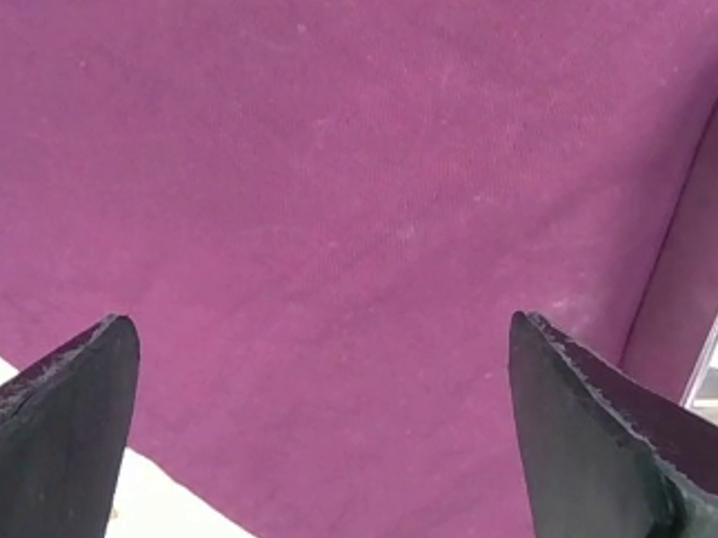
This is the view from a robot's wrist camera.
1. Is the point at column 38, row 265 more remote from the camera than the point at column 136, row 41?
yes
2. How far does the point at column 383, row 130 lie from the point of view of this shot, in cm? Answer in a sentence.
It's roughly 24.4 cm from the lens.
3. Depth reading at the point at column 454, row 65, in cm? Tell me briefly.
Roughly 23.7 cm.
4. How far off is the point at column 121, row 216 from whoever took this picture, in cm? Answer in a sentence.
I'd estimate 24.7 cm.
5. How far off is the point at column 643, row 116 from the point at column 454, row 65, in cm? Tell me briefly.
Around 6.3 cm, point to point.
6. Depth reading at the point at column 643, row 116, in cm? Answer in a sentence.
It's about 25.5 cm away.
